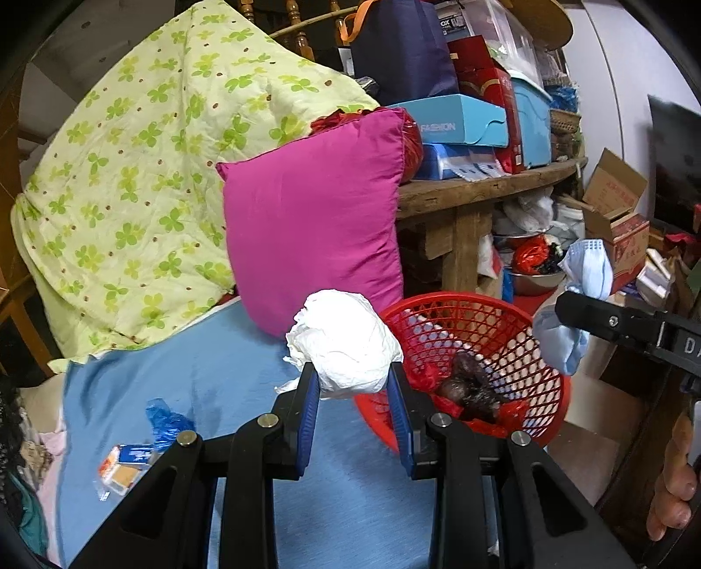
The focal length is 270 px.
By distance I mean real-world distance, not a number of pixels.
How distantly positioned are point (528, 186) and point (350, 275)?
0.661m

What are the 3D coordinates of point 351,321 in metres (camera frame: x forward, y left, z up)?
(0.122, -0.001, -0.010)

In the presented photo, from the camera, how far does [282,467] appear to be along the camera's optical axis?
6.6 cm

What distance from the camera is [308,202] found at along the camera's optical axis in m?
0.335

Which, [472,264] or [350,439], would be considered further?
[472,264]

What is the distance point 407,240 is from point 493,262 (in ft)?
1.334

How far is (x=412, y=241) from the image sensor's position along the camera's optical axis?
20.36 inches

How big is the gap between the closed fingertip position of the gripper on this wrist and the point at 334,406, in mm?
286

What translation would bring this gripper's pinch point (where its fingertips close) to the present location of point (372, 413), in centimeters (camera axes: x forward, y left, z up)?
(8.7, -2.0, -6.3)

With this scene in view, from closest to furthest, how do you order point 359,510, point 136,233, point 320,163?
point 359,510
point 320,163
point 136,233

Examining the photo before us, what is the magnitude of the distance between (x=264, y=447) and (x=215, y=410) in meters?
0.421

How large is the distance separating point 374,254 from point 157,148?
986 mm

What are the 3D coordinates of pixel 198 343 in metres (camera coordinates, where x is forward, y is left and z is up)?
(0.618, 0.395, -0.113)

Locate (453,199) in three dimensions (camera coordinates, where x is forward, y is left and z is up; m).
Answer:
(0.439, -0.189, 0.183)

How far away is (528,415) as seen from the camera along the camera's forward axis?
0.243 meters

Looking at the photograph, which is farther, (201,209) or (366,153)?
(201,209)

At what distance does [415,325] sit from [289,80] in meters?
0.654

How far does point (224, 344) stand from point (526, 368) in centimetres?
60.3

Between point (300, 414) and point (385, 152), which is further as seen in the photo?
point (385, 152)

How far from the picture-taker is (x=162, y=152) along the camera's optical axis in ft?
2.346

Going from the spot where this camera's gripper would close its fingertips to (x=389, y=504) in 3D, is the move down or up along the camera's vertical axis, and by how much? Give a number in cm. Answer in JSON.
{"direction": "down", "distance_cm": 20.7}

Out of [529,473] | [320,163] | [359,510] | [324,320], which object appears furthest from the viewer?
[320,163]

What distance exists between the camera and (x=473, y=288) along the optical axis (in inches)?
25.20

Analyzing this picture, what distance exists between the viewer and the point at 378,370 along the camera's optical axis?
0.114 meters

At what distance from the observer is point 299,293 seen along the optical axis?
0.388 m

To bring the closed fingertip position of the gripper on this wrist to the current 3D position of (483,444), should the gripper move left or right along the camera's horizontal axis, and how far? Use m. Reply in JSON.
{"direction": "right", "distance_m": 0.043}

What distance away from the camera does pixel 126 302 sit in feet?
2.298
